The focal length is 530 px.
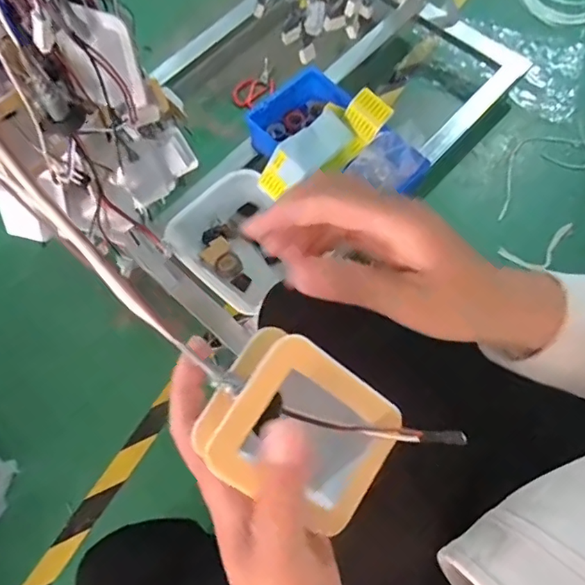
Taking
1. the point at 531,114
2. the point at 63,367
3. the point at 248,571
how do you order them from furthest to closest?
the point at 531,114, the point at 63,367, the point at 248,571

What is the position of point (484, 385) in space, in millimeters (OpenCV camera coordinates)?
(138, 67, 379)

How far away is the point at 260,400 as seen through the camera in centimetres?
21.7

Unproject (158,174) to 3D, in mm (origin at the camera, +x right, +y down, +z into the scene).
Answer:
(-155, -138, 618)

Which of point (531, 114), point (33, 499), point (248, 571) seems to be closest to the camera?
point (248, 571)

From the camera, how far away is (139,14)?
1273 millimetres

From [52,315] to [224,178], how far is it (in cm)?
47.8

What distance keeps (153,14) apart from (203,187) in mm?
485

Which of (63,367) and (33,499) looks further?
(63,367)

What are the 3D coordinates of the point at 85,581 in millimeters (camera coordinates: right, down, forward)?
(-220, 308, 566)

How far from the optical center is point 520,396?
1.214 ft

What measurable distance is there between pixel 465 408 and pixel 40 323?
1009 millimetres

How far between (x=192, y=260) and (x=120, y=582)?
0.661m

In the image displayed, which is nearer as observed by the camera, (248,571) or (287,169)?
(248,571)

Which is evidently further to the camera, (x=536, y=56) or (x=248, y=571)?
(x=536, y=56)

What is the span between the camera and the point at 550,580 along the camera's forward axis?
0.208 meters

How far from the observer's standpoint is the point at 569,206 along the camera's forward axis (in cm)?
120.1

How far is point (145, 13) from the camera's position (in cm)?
126.8

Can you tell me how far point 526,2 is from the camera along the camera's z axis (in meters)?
1.500

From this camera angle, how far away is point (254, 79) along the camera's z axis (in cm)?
135.1

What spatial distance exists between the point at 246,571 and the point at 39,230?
1.353ft

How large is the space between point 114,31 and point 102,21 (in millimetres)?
11

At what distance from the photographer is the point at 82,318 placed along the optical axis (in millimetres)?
1178
